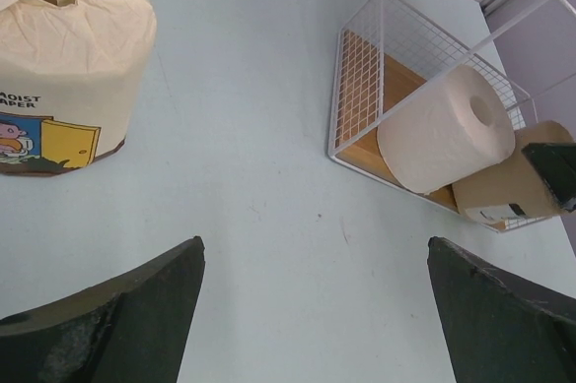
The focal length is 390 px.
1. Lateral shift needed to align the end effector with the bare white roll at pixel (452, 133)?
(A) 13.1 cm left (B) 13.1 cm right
B
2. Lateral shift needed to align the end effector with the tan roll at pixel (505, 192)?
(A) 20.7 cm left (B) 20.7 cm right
B
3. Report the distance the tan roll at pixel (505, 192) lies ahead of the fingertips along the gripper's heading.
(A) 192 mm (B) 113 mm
A
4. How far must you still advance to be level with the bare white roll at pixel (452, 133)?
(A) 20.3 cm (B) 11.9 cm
A
